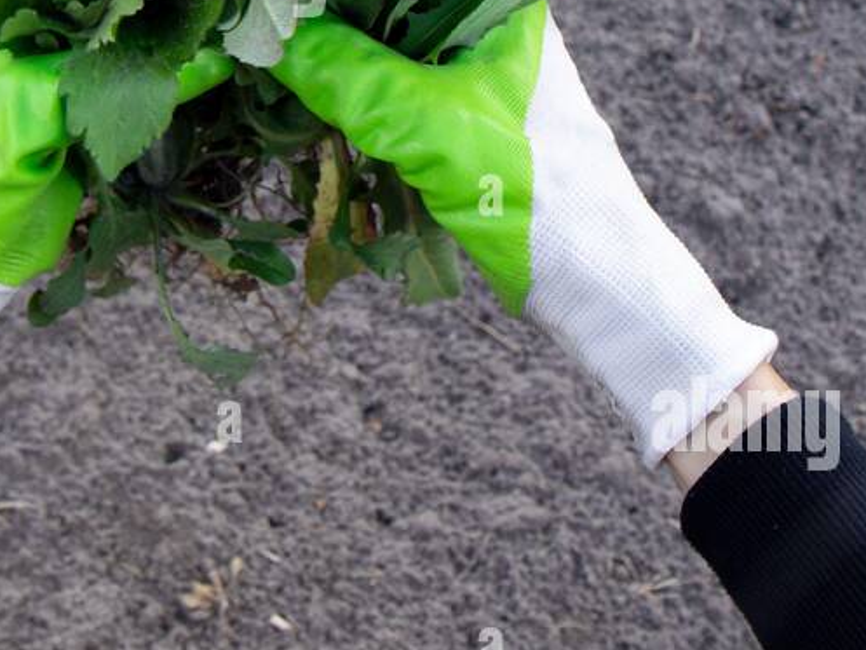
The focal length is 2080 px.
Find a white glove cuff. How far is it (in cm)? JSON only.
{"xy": [624, 272], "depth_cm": 70.6}
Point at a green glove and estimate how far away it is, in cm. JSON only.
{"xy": [541, 206], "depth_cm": 69.9}
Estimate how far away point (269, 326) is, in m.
0.860
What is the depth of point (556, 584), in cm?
82.7
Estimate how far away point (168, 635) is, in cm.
81.8
